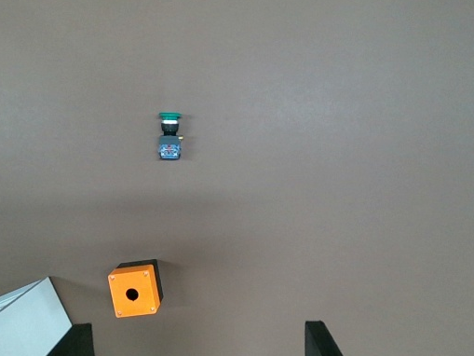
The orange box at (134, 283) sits 0.612 meters from the camera.
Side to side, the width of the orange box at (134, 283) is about 0.083 meters.
